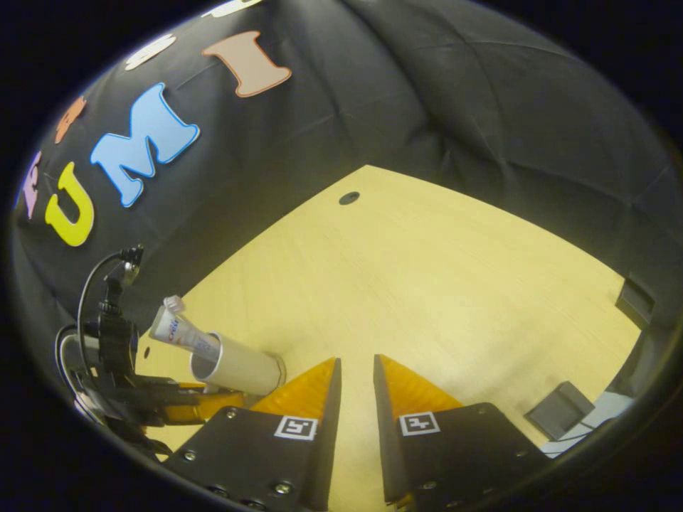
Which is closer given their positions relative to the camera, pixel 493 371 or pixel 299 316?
pixel 493 371

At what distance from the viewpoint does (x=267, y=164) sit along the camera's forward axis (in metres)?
0.556

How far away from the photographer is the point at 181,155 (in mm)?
435

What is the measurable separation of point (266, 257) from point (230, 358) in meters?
0.349

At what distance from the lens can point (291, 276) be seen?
42.3 centimetres

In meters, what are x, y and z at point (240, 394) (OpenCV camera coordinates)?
(-0.128, 0.190, 0.221)

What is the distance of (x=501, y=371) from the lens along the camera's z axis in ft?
0.534

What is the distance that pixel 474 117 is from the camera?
1.255 feet

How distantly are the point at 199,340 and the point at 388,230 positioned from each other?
13.44 inches

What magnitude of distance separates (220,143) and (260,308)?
18.24 inches

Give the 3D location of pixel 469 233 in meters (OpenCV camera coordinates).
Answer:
(0.190, -0.042, 0.312)

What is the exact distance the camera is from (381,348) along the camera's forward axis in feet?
0.810

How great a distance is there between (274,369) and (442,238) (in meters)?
0.316

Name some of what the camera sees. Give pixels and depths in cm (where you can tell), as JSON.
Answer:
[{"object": "small dark box", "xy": [558, 409]}, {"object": "toothpaste tube", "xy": [181, 333], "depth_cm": 17.5}, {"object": "cup", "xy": [245, 367], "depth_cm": 22.0}]

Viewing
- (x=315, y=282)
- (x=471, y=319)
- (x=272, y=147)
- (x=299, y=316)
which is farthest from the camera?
(x=272, y=147)

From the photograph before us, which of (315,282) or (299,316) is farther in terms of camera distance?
(315,282)

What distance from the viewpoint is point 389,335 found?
0.256 m

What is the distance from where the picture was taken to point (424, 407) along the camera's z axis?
3.06 inches
